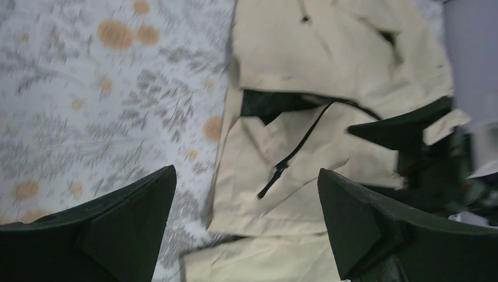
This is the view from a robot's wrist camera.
Q: What is the separation between the fingertips and the cream fabric near [262, 258]? Answer in m. Digits only.
A: 0.282
Q: how far is the dark zipper in front of gripper along the direction its pointing
Answer in m. Digits only.
A: 0.151
Q: Could you work out how far sideways the hand has to go to line up with the dark zipper? Answer in m. Digits only. Use signs: + is right.
A: 0.053
